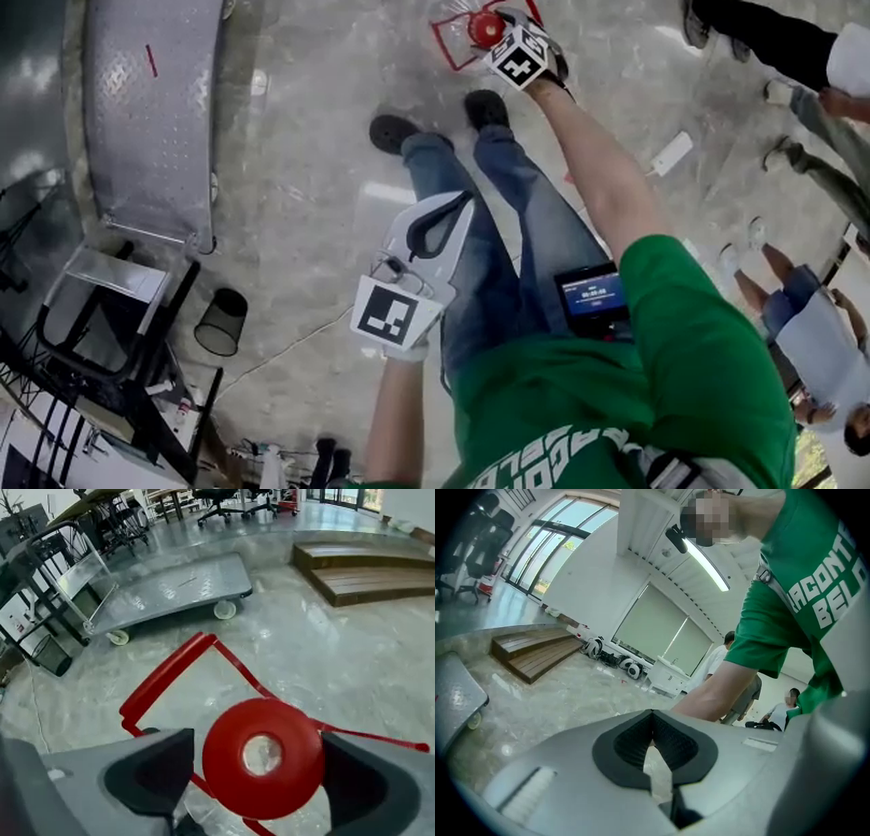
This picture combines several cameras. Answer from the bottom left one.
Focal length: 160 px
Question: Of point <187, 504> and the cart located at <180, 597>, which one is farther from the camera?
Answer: point <187, 504>

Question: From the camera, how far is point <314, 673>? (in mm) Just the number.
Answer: 594

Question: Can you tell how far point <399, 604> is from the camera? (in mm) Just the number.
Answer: 627

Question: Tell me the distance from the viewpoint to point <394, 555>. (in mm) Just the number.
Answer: 664

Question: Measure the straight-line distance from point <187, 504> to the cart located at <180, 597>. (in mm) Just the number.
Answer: 6388

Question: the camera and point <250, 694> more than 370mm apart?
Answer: yes

